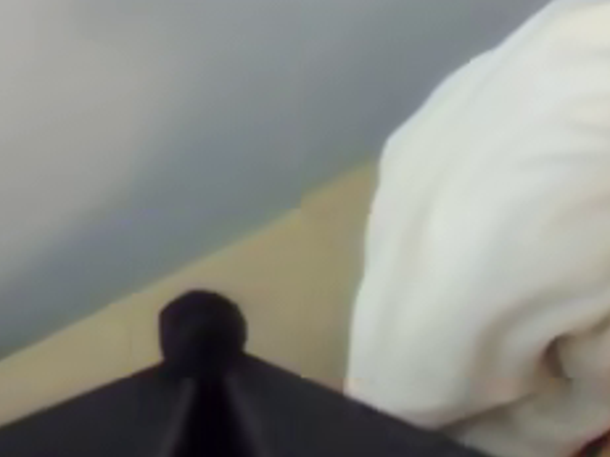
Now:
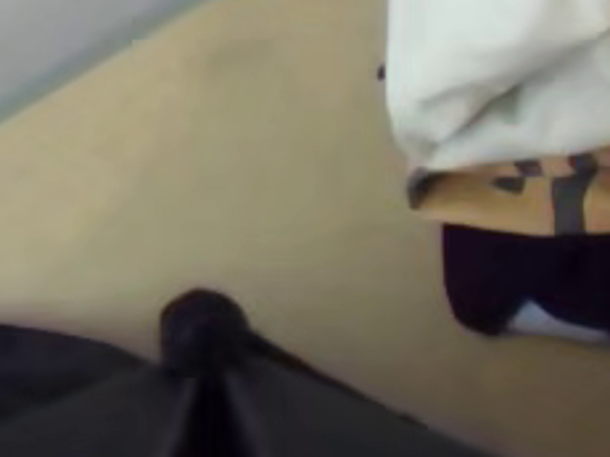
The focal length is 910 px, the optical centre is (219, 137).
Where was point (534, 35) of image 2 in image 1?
[459, 402]
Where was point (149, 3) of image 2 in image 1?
[156, 241]
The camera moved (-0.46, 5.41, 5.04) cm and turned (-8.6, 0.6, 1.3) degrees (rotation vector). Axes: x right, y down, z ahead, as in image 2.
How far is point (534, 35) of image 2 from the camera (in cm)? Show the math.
Match in image 1: (459, 402)
Lens distortion: too large to triangulate
Estimated depth ≈ 18.3 cm
